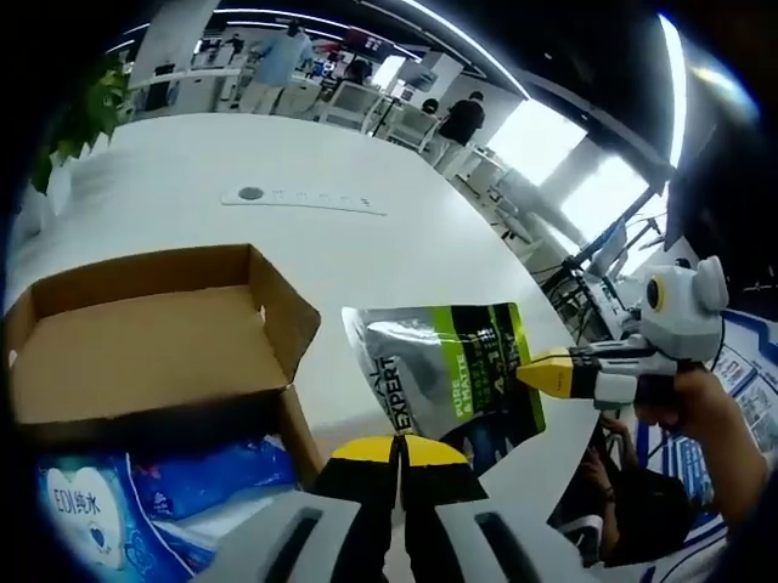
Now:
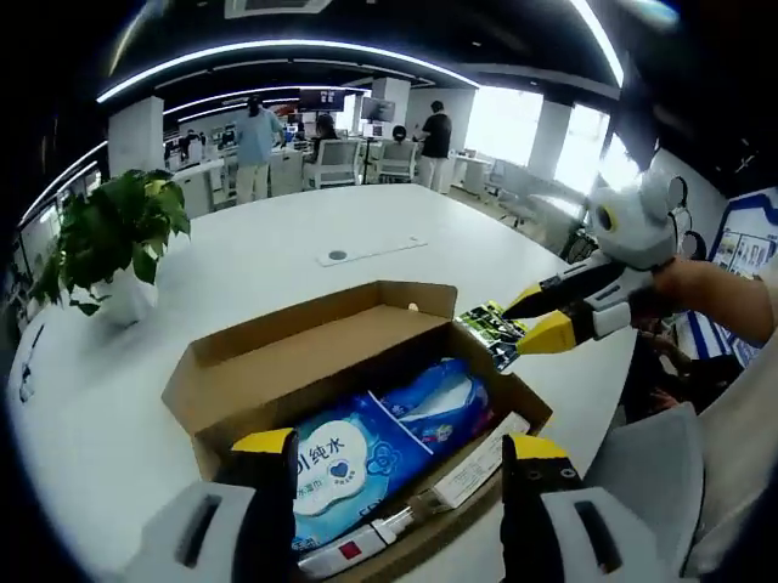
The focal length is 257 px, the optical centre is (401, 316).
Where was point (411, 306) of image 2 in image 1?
[261, 311]
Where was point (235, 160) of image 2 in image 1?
[250, 74]
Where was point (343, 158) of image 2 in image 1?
[358, 107]
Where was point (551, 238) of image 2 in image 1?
[535, 264]
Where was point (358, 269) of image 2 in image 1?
[261, 218]
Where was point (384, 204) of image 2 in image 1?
[361, 155]
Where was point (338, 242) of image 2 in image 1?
[272, 179]
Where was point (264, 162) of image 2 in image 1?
[278, 84]
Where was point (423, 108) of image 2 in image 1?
[463, 94]
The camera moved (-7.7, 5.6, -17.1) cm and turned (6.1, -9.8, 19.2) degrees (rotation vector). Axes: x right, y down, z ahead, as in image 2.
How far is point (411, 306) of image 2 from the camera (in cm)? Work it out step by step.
Match in image 1: (261, 311)
Lens distortion: too large to triangulate
Estimated depth ≈ 35.0 cm
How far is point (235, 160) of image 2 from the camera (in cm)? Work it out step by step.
Match in image 1: (250, 74)
Lens distortion: too large to triangulate
Estimated depth ≈ 185.5 cm
